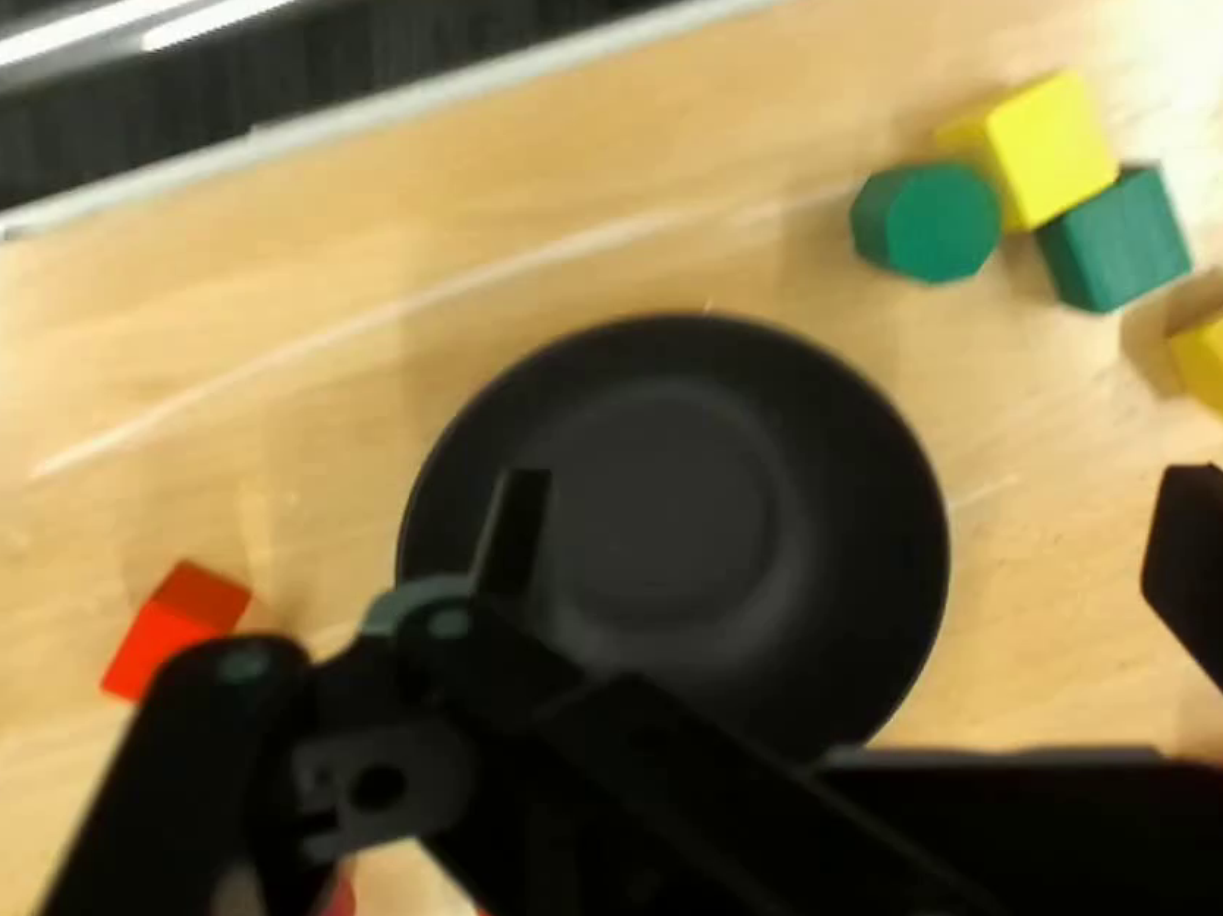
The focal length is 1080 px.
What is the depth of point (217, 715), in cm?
9.7
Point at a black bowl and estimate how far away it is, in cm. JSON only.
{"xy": [741, 570], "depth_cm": 39.3}
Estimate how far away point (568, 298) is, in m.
0.364
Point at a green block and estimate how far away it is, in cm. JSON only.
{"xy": [1112, 245], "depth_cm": 35.6}
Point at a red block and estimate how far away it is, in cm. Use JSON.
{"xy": [192, 607], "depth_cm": 34.6}
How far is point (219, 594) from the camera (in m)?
0.364
